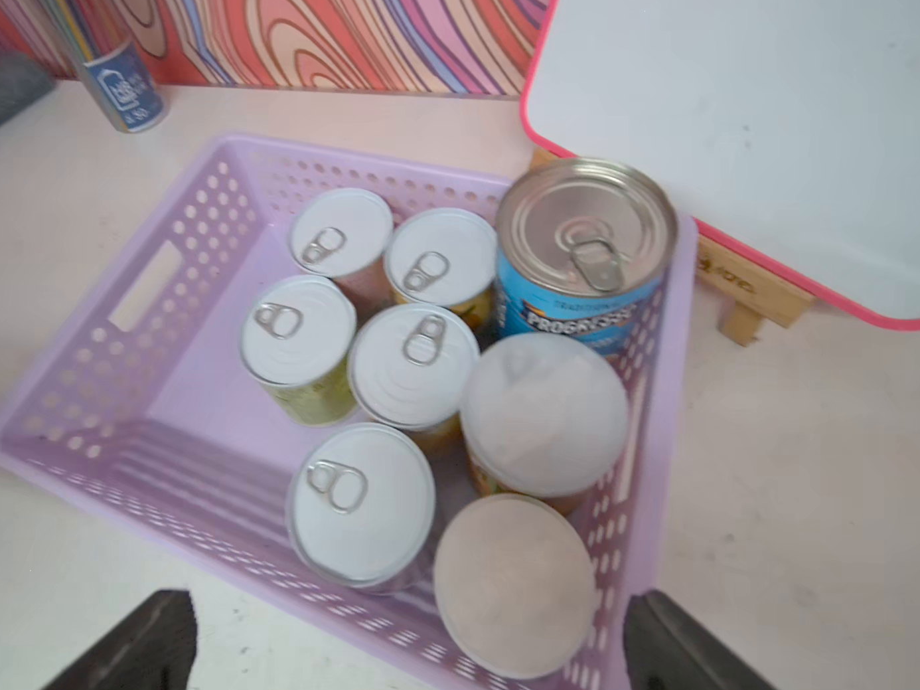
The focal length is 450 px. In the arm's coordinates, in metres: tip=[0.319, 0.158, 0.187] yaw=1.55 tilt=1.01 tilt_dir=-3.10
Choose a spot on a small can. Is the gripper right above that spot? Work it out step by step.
Small can: pixel (360, 490)
Going straight down, the gripper lands at: (444, 633)
Error right in the image ~ -0.042 m
Error up in the image ~ 0.060 m
Image right, in the arm's axes = (cos(yaw), sin(yaw)) = (cos(1.55), sin(1.55)) = (0.021, 1.000)
Image up, in the arm's axes = (-sin(yaw), cos(yaw)) = (-1.000, 0.021)
Move = error right * image right + error up * image up = -0.042 * (0.021, 1.000) + 0.060 * (-1.000, 0.021) = (-0.061, -0.041) m
Goal = tip + move = (0.319, 0.158) + (-0.061, -0.041) = (0.258, 0.117) m
Distance to move = sqrt((-0.061)**2 + (-0.041)**2) = 0.073 m
Lined up (within 0.02 m)? 0.073 >= 0.02, so no
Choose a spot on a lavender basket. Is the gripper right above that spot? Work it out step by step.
Lavender basket: pixel (139, 424)
Going straight down, the gripper lands at: (444, 633)
Error right in the image ~ -0.222 m
Error up in the image ~ 0.125 m
Image right, in the arm's axes = (cos(yaw), sin(yaw)) = (cos(1.55), sin(1.55)) = (0.021, 1.000)
Image up, in the arm's axes = (-sin(yaw), cos(yaw)) = (-1.000, 0.021)
Move = error right * image right + error up * image up = -0.222 * (0.021, 1.000) + 0.125 * (-1.000, 0.021) = (-0.130, -0.219) m
Goal = tip + move = (0.319, 0.158) + (-0.130, -0.219) = (0.189, -0.061) m
Distance to move = sqrt((-0.130)**2 + (-0.219)**2) = 0.255 m
Lined up (within 0.02 m)? 0.255 >= 0.02, so no
